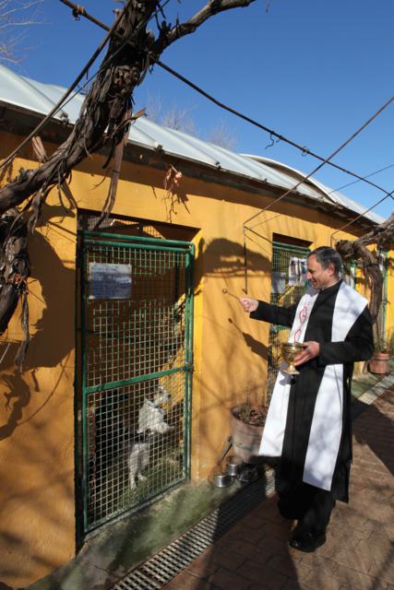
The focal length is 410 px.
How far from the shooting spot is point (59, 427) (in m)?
2.92

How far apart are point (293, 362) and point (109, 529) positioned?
2.05 meters

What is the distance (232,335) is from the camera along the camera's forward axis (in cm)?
452

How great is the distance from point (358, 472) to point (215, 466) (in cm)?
159

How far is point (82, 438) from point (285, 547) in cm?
181

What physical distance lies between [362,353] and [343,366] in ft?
0.80

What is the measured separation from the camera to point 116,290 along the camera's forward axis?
332 cm

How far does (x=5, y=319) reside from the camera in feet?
7.32

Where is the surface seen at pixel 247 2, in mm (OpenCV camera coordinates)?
(251, -1448, 2027)

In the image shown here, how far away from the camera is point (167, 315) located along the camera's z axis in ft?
14.4

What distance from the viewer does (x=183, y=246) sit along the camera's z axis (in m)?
3.99

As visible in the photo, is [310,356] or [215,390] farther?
[215,390]

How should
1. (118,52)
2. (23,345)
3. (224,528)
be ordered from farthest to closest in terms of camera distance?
(224,528) → (23,345) → (118,52)

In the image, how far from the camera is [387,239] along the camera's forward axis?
8500mm

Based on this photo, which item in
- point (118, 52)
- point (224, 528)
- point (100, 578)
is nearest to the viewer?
point (118, 52)

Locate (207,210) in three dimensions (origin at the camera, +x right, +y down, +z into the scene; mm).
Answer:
(102, -849, 4125)

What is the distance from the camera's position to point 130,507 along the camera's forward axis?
364 centimetres

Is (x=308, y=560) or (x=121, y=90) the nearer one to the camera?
(x=121, y=90)

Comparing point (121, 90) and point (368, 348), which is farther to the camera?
point (368, 348)

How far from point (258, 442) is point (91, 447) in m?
1.70

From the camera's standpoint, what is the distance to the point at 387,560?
307 cm

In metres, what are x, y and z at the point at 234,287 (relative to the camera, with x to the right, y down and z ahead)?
(0.42, -0.09, 4.50)

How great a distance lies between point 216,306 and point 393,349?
8.00 metres
